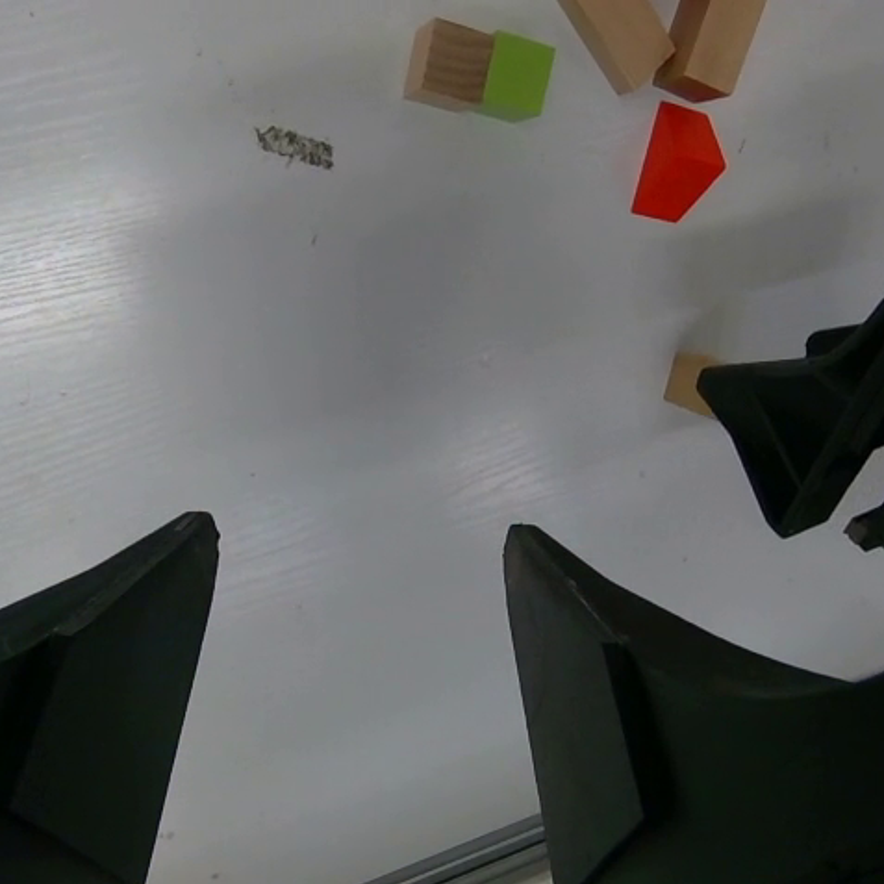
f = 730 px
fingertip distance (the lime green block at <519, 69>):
21.2 cm.
